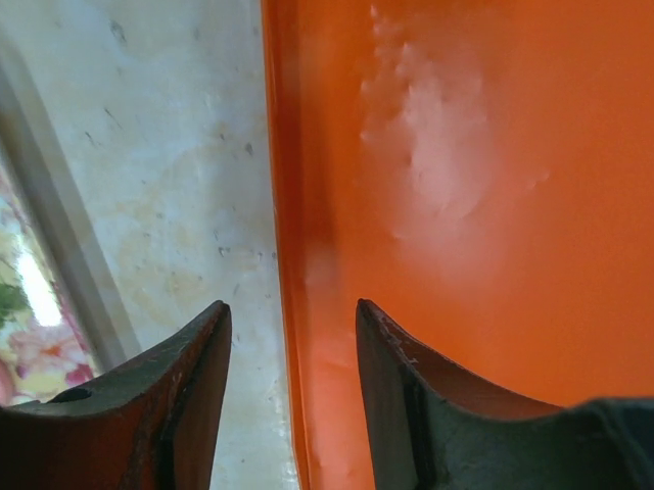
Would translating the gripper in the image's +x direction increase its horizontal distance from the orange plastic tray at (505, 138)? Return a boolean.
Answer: false
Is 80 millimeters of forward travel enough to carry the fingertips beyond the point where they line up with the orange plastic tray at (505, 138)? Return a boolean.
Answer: true
